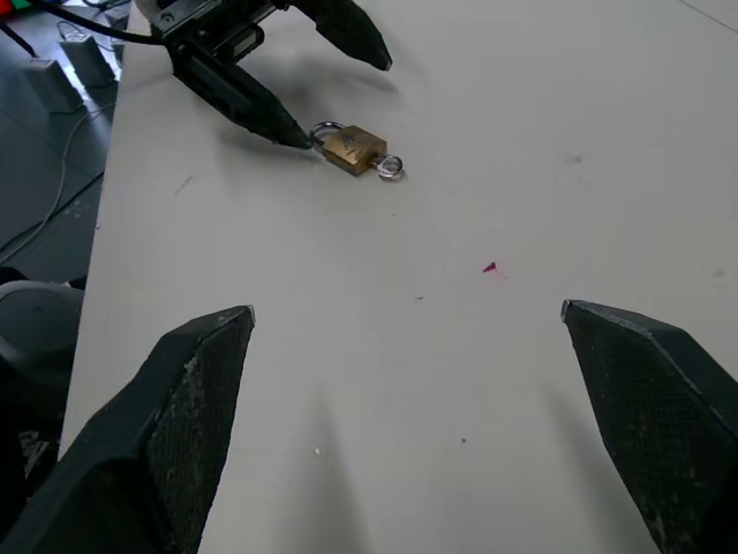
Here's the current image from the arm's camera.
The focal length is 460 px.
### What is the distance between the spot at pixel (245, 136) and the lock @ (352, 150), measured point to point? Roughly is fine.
6 centimeters

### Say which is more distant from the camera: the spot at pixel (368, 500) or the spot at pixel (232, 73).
The spot at pixel (232, 73)

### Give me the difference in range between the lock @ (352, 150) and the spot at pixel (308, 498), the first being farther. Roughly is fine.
9 centimeters

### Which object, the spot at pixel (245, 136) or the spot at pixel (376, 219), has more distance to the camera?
The spot at pixel (245, 136)

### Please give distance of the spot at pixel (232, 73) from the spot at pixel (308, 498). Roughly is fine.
19 centimeters

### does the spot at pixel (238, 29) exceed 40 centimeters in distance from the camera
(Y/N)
N

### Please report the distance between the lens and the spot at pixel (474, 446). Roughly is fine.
14 centimeters

